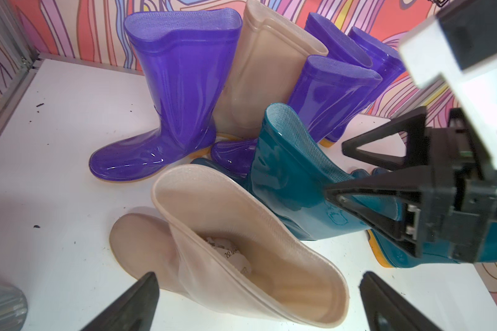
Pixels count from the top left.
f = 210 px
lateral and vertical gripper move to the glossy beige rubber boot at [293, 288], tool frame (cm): right by 4 / down by 11
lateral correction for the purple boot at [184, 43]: left
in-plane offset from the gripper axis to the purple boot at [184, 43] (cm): left by 9 / up by 10
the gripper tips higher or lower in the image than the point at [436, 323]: higher
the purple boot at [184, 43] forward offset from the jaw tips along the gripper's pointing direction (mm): 229
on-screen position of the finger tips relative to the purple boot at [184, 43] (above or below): below
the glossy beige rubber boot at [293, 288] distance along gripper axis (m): 0.08
